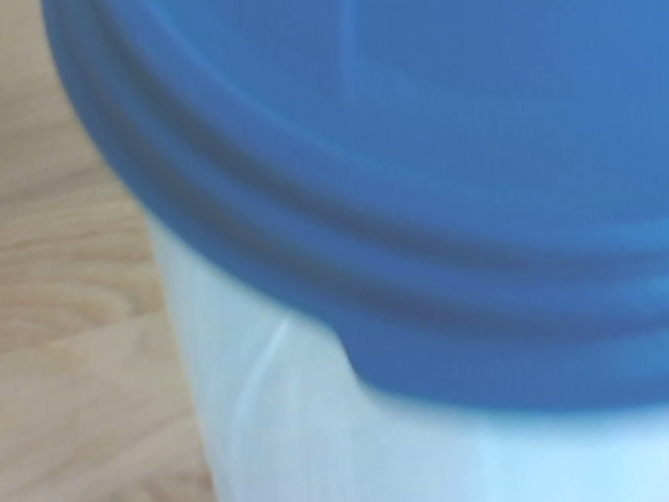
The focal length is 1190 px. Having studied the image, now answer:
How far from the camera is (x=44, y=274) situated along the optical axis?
0.370 m

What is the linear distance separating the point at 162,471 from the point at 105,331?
1.91 inches

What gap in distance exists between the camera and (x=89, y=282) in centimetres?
36.9

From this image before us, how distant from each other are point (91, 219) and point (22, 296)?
3.3 centimetres

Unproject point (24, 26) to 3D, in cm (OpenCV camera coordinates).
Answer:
(-10.8, -7.9, 42.0)

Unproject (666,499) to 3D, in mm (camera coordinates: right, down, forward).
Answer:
(94, 71, 340)

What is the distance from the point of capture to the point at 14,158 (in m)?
0.391

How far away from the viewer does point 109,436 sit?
343 mm

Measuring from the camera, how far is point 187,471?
339 millimetres

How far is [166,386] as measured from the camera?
35.2 cm

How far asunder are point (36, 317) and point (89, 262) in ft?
0.078

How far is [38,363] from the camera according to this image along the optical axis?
35.4 centimetres

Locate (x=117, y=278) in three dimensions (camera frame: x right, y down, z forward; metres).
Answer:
(-0.067, 0.009, 0.370)

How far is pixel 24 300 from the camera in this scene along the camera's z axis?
1.197 ft

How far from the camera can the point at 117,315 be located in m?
0.363
